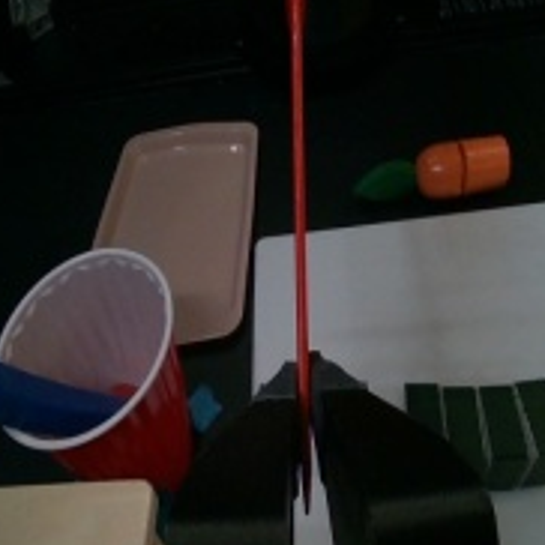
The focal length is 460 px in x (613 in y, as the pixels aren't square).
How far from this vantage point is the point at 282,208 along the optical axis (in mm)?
393

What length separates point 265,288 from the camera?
34.5 centimetres

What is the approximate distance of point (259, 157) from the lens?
44.0cm

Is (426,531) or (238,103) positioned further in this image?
(238,103)

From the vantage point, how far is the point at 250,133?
17.31 inches

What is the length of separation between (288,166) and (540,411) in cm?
26.4

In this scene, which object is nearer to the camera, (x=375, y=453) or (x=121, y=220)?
(x=375, y=453)

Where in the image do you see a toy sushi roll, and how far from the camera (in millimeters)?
[492,429], 226 millimeters

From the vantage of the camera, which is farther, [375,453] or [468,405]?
[468,405]

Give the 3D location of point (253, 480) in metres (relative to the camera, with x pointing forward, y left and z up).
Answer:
(0.080, 0.003, -0.028)

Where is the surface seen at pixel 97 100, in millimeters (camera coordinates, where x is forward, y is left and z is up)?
(559, 206, 152)

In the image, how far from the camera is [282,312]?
33.0 cm

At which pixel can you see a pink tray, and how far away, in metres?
[193, 202], 0.416 metres

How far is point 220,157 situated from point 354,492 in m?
0.387

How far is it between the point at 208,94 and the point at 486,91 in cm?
29.2

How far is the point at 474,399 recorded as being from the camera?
9.32 inches

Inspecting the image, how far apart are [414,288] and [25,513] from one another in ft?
0.829

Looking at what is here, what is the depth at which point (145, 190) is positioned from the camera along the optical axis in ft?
1.446

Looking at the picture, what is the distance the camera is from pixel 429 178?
0.349m
